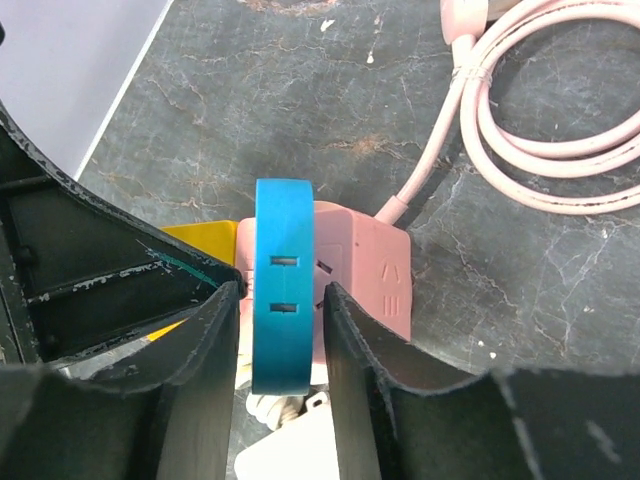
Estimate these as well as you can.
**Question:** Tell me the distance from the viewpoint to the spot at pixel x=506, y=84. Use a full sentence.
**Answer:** The photo places the spot at pixel x=506, y=84 at a depth of 227 mm.

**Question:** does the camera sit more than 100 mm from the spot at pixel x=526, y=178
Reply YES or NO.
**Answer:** YES

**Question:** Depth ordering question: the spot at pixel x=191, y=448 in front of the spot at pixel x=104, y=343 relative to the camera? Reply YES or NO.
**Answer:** YES

